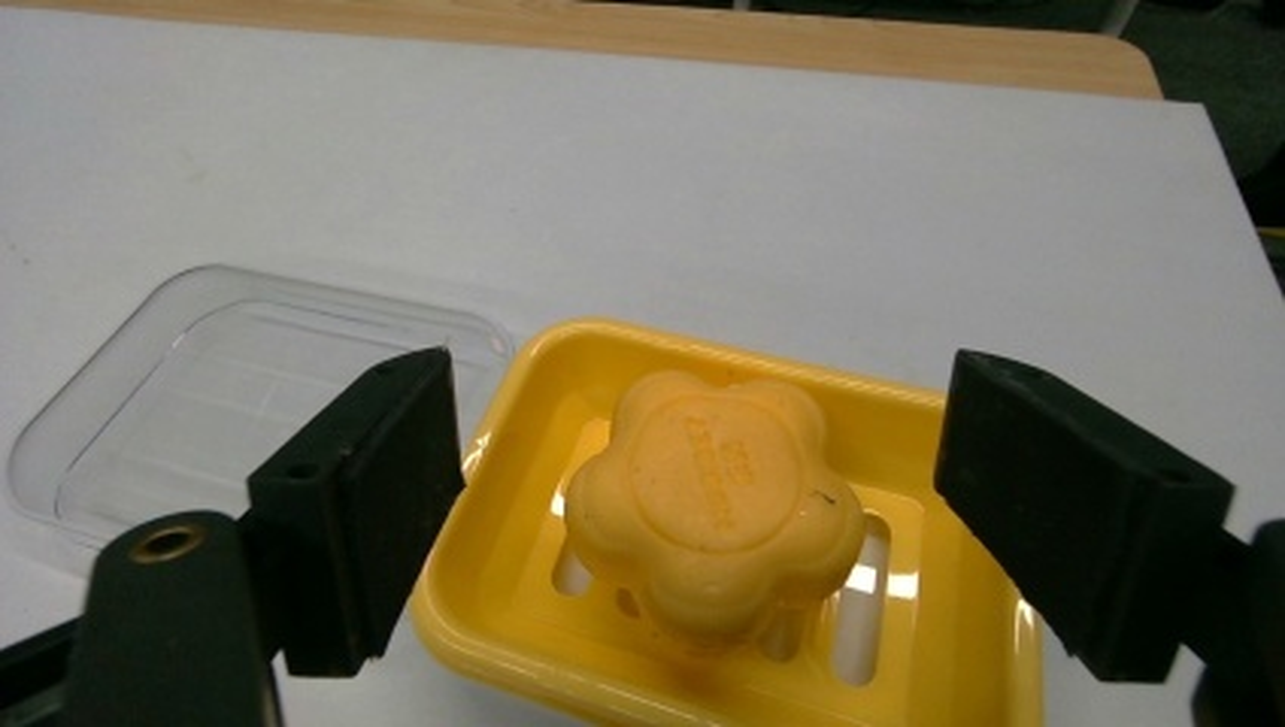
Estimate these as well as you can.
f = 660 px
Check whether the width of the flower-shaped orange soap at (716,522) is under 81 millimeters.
Yes.
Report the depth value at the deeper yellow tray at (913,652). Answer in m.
Around 0.152 meters.
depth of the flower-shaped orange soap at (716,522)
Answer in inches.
Around 5.2 inches.
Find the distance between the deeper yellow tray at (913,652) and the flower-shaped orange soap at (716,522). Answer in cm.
Around 6.3 centimeters.
